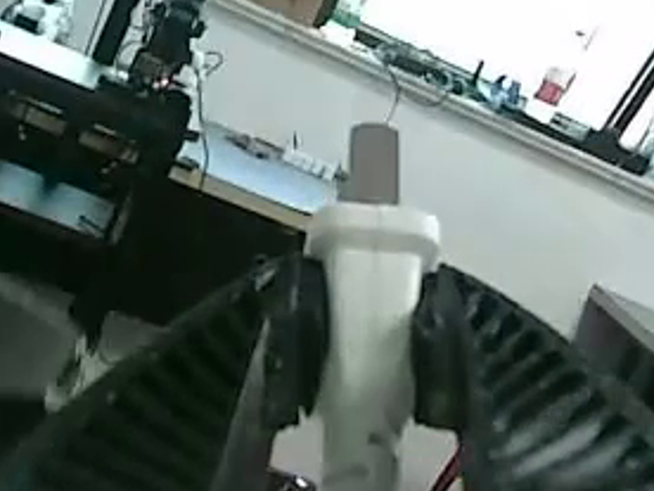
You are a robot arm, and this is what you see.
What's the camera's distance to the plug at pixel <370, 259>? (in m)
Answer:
0.13 metres
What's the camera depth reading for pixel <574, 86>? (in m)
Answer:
2.56 metres
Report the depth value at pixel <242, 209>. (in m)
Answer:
1.83 metres
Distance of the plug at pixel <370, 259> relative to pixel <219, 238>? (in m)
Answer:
1.72 metres
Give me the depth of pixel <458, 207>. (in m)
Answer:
2.47 metres
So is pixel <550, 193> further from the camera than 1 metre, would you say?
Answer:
yes
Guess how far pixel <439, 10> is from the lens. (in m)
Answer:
2.55 metres
